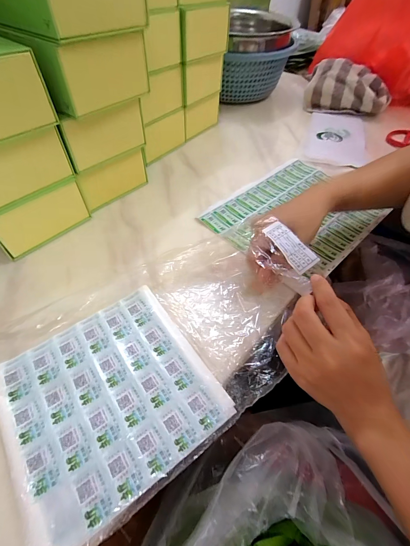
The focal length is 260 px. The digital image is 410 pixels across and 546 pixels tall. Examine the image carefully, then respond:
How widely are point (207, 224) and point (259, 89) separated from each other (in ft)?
1.646

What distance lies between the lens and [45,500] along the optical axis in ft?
0.660

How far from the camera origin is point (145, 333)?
0.286m

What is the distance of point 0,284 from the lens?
333 millimetres

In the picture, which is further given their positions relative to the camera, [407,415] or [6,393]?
[407,415]

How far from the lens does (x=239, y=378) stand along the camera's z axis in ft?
0.855

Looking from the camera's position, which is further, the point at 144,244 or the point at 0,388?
the point at 144,244

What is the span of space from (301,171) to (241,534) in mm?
539

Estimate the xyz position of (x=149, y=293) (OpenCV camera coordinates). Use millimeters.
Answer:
(-66, 25, 315)

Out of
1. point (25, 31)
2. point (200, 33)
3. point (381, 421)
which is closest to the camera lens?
point (381, 421)

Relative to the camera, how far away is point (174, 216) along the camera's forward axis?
1.396ft

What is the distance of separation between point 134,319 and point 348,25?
92.6cm

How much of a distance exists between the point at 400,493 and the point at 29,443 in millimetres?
303

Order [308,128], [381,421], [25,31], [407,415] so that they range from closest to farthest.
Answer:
[381,421] < [25,31] < [407,415] < [308,128]

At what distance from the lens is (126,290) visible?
322 millimetres

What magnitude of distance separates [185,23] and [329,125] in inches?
15.18

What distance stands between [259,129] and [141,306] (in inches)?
20.78

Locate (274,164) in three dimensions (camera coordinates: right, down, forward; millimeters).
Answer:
(136, -214, 519)

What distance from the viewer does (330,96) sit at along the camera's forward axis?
0.662 metres

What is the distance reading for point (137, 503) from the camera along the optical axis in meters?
0.204

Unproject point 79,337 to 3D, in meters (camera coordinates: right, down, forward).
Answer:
(-0.134, 0.069, 0.281)

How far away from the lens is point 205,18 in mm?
436

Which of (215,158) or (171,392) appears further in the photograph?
(215,158)
